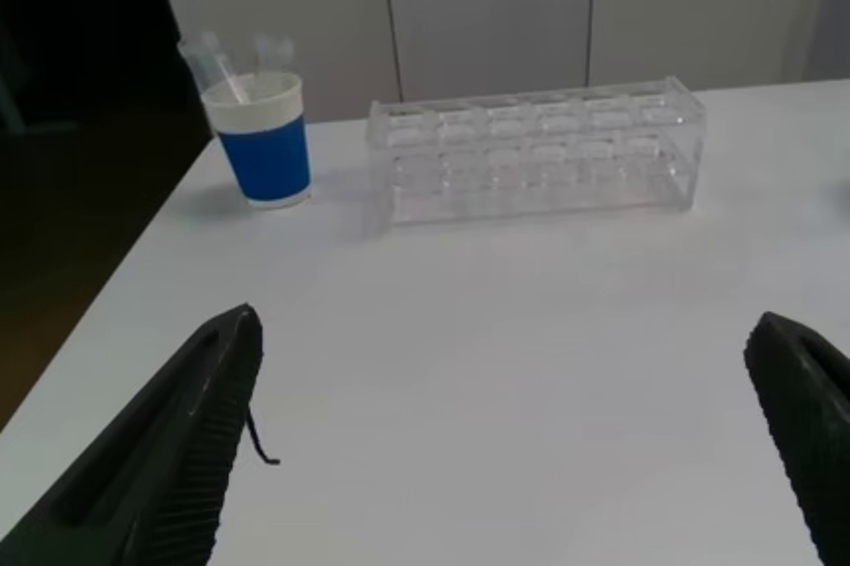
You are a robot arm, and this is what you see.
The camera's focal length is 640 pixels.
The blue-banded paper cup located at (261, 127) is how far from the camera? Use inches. about 19.2 inches
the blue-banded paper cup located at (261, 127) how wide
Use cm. about 6.5 centimeters
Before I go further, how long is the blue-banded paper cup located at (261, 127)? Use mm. about 108 millimeters
